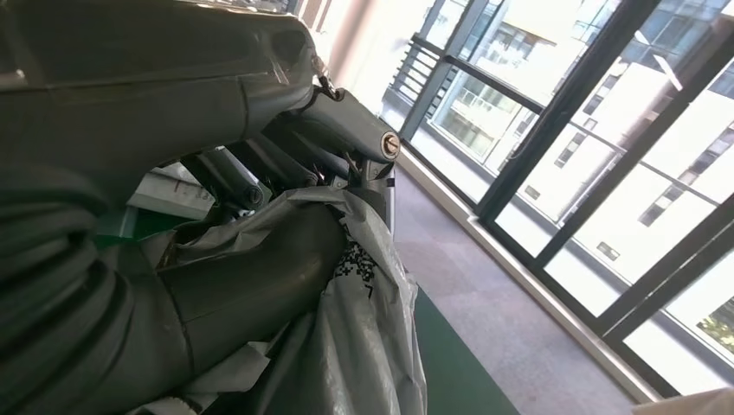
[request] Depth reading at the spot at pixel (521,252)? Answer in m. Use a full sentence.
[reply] The depth at the spot at pixel (521,252) is 3.10 m.
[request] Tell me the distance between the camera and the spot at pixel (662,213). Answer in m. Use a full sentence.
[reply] The depth of the spot at pixel (662,213) is 2.46 m.
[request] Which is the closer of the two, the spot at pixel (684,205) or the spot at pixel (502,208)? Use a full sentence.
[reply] Between the spot at pixel (684,205) and the spot at pixel (502,208), the one more in the foreground is the spot at pixel (684,205).
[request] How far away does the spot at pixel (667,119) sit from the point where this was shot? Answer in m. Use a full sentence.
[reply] The z-distance from the camera to the spot at pixel (667,119) is 2.44 m.
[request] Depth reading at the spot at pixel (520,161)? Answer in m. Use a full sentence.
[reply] The range from the camera to the spot at pixel (520,161) is 3.15 m.
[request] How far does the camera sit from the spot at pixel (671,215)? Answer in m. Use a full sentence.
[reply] The distance from the camera to the spot at pixel (671,215) is 2.43 m.
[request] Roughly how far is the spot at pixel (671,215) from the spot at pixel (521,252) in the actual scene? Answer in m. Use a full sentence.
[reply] A straight line from the spot at pixel (671,215) to the spot at pixel (521,252) would be 1.03 m long.
